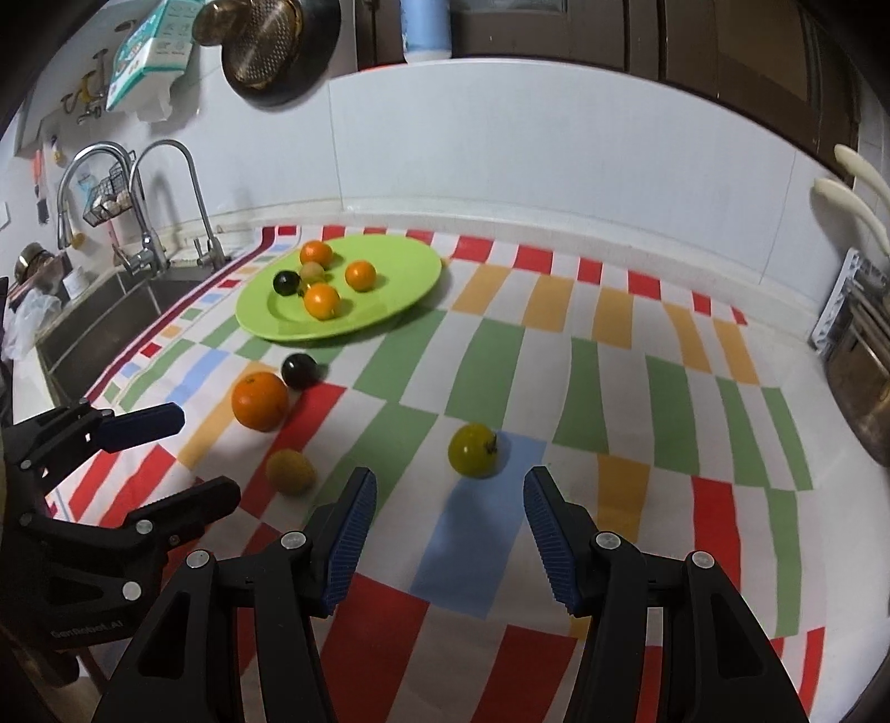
The width of the yellow-green tomato at x=473, y=449 is 0.026 m.
Between the green plate at x=405, y=283 and the yellow-green tomato at x=473, y=449, the one more in the foreground is the yellow-green tomato.
Looking at the small tan fruit at x=290, y=470 and the white backsplash at x=556, y=156, what sits nearer the lens is the small tan fruit.
The photo places the dark round fruit at x=298, y=371 at a depth of 0.225 m.
